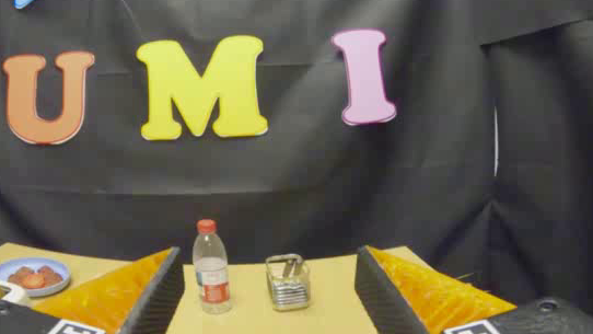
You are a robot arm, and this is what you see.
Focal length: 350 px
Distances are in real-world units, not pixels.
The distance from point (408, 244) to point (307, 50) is 76.5 centimeters.
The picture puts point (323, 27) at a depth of 94.1 centimeters.
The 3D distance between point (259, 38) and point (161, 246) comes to 74.9 centimeters.
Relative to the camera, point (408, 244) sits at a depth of 109.0 centimeters.
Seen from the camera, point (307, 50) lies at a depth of 94.8 centimeters.
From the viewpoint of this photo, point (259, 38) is 92.4 centimeters away.
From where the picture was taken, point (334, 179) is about 102.0 centimeters away.
